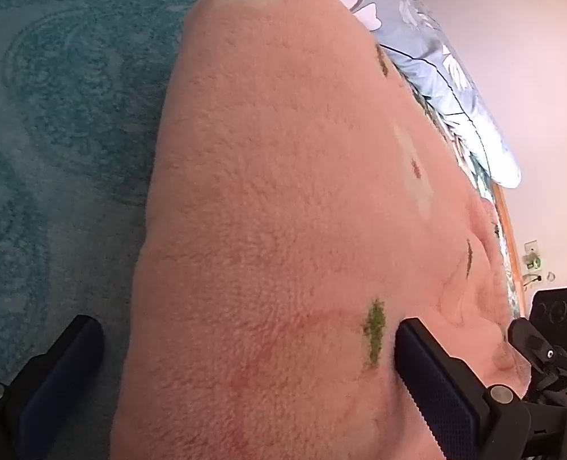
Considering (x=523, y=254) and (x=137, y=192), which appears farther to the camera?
(x=523, y=254)

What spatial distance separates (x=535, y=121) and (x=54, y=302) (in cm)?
245.4

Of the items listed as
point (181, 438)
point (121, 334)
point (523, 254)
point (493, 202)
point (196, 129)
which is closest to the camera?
point (181, 438)

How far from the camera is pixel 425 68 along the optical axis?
1.498 feet

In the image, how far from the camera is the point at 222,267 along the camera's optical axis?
0.07m

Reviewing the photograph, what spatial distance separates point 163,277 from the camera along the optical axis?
7.5 cm

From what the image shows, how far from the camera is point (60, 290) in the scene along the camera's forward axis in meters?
0.10

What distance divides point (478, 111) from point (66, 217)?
28.48 inches

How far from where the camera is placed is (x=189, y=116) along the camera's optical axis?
8.8 centimetres

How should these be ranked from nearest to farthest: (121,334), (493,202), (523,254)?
(121,334)
(493,202)
(523,254)

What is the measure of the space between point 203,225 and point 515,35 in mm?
2835

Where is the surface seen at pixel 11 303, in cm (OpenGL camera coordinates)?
(-8.5, -2.5, -8.3)

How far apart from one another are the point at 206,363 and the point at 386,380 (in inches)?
2.19

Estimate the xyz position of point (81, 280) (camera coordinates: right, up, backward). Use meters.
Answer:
(-0.069, -0.018, -0.104)

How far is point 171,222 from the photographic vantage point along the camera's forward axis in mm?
79

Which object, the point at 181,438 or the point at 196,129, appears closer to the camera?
the point at 181,438

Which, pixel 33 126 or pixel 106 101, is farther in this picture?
pixel 106 101

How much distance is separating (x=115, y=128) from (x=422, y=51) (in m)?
0.48

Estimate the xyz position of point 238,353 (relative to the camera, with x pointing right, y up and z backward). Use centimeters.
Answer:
(-0.9, -2.6, -7.0)

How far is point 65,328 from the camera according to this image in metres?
0.10

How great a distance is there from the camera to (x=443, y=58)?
52.0 centimetres

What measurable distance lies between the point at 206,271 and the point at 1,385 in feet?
0.20

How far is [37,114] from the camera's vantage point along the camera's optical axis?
10.5 cm
